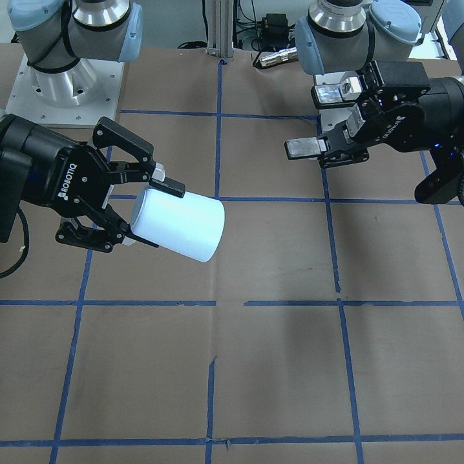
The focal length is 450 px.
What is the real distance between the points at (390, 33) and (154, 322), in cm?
74.3
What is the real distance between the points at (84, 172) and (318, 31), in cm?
64.5
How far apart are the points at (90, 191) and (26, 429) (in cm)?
49.2
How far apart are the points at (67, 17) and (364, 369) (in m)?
0.89
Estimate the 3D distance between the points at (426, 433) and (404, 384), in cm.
8.3
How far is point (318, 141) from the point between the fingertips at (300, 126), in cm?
5.8
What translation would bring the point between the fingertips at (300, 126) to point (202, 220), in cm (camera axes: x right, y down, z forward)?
-10.0, 9.1, 3.6
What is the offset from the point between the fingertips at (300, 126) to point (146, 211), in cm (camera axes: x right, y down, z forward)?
-15.6, 8.3, 1.8
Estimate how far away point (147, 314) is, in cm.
83.3
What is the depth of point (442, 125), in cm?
45.1
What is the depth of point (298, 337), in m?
0.83
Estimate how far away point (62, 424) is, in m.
0.74
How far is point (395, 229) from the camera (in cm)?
95.1
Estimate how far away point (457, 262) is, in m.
0.92
